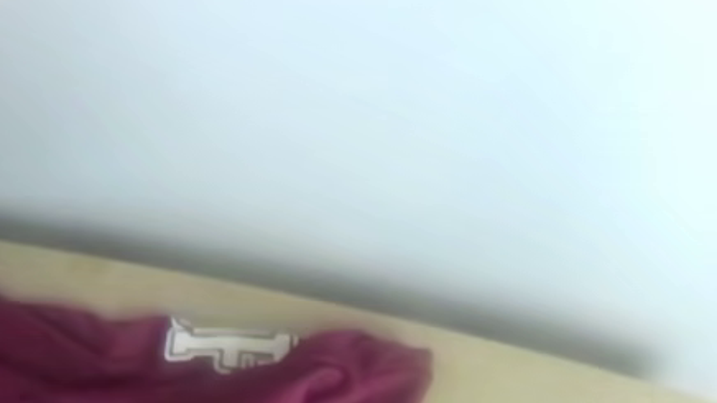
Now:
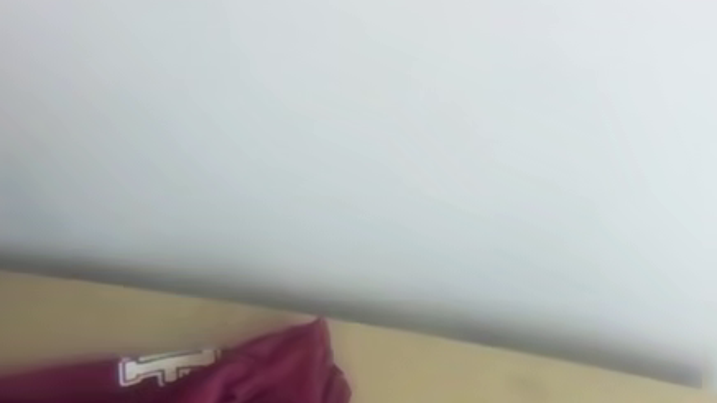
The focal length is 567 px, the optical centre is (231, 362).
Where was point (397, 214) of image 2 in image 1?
[298, 158]
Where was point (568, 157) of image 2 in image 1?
[503, 98]
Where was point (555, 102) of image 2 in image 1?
[489, 34]
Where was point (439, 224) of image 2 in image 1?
[347, 170]
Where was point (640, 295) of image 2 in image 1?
[585, 263]
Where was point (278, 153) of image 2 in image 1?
[164, 89]
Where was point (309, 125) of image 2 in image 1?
[197, 56]
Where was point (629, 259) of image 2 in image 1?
[573, 222]
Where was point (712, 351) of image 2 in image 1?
[666, 332]
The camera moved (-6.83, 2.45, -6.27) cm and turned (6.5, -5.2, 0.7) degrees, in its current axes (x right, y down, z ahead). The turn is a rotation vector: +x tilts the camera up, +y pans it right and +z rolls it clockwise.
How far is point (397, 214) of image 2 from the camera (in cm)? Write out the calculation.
In image 1: (298, 158)
Lens distortion: too large to triangulate
Estimated depth ≈ 54.7 cm
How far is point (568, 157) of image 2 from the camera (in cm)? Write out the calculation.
In image 1: (503, 98)
Lens distortion: too large to triangulate
Estimated depth ≈ 42.0 cm
